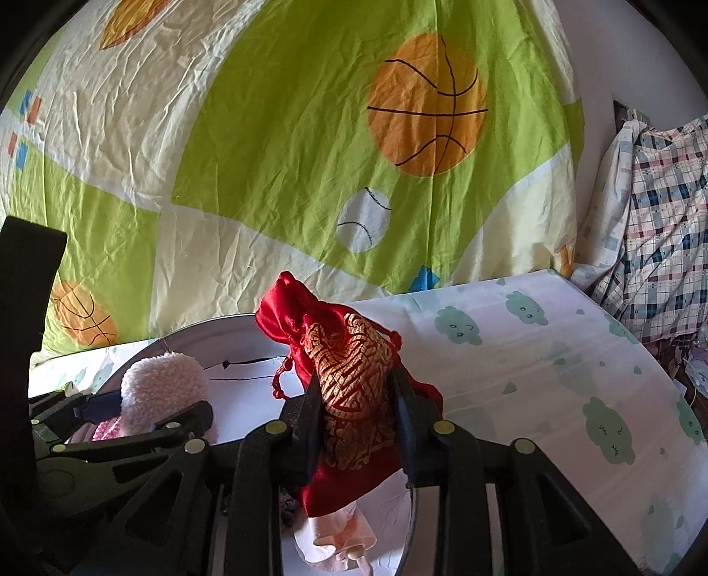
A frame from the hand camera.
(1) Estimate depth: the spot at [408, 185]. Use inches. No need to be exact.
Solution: The camera is 10 inches from the spot at [408, 185].
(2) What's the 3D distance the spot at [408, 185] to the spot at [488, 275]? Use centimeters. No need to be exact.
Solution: Roughly 17 centimeters in a straight line.
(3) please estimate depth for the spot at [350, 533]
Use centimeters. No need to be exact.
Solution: It's about 10 centimeters away.
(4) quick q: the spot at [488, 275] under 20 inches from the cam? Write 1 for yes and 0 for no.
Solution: 1
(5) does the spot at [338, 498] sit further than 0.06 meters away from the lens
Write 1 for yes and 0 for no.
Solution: 1
